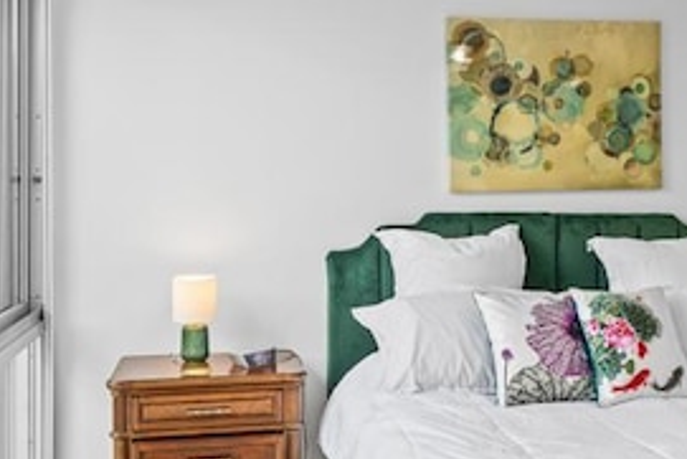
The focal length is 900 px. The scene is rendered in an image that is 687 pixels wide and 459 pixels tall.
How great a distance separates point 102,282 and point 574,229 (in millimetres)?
1993

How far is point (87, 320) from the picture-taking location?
12.0ft

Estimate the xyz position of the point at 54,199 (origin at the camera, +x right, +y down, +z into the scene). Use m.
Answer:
(-1.15, -0.11, 3.65)

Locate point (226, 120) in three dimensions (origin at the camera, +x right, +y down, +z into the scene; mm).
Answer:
(-477, -438, 3773)

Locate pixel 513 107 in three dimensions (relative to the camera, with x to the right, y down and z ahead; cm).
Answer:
(74, -52, 395)

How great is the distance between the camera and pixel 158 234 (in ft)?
12.2

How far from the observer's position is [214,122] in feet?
12.4

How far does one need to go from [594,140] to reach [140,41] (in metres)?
1.97

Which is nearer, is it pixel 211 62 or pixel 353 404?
pixel 353 404

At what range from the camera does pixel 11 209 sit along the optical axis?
3401 mm

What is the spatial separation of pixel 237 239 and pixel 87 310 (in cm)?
67

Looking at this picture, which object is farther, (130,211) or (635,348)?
(130,211)

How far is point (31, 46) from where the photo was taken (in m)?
3.63

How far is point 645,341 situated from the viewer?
9.79 ft

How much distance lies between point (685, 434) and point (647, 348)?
1.71 feet

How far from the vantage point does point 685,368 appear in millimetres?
3008

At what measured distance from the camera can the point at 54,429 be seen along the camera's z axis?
362cm

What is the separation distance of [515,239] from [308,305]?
2.97 feet

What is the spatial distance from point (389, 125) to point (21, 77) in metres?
1.47

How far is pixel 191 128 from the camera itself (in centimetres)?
375

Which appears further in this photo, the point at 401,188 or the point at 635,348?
the point at 401,188
